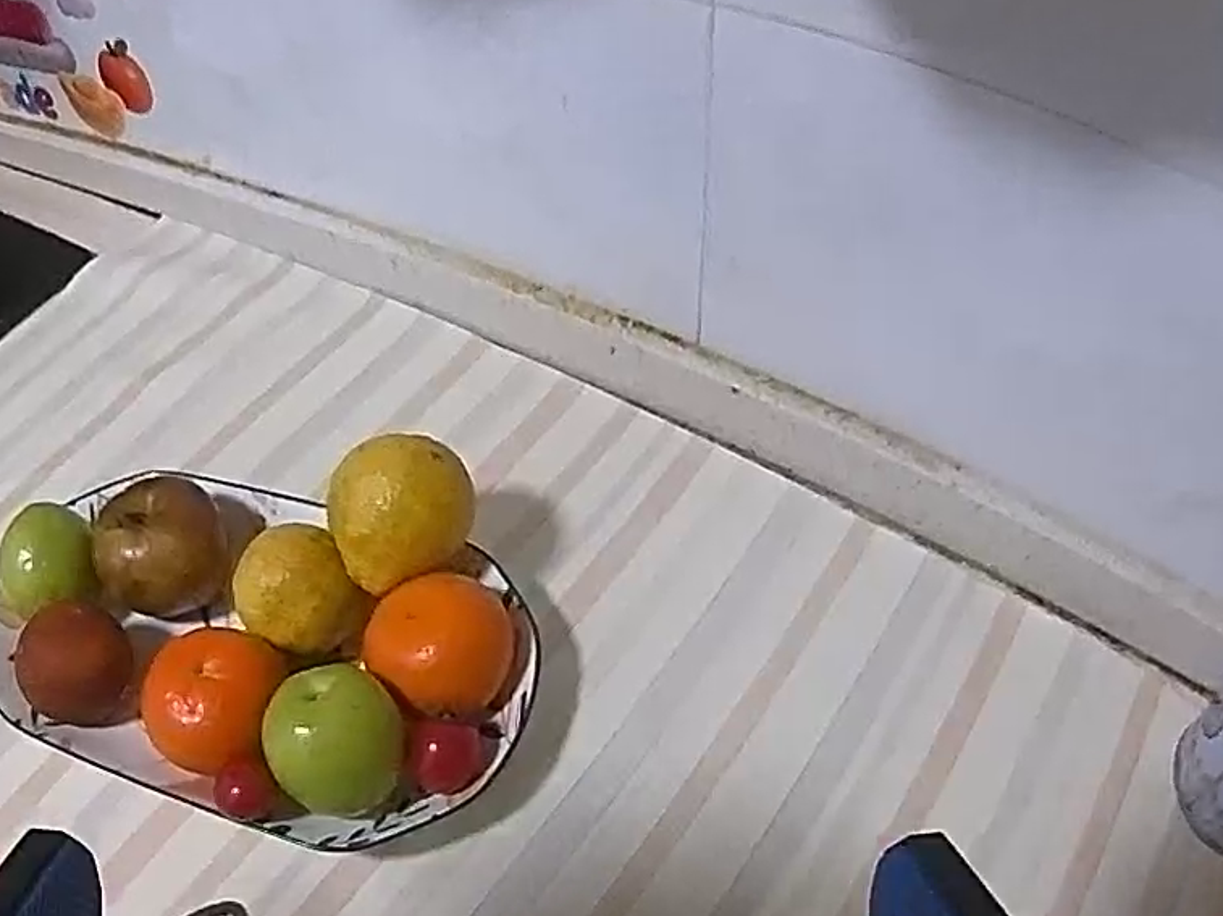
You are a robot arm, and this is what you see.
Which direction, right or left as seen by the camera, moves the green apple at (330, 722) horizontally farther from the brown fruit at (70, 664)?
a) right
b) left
a
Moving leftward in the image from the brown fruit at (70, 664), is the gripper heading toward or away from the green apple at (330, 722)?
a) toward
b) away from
b
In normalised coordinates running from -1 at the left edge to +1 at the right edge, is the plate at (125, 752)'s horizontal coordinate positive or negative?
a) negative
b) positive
a
